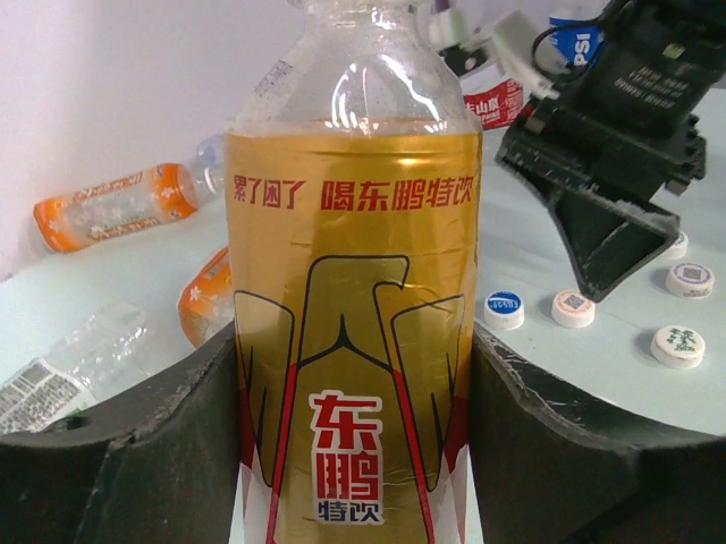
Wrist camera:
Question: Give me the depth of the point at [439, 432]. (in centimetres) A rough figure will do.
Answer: 11

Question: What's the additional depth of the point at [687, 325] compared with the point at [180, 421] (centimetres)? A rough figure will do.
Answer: 25

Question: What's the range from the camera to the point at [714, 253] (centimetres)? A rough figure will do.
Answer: 38

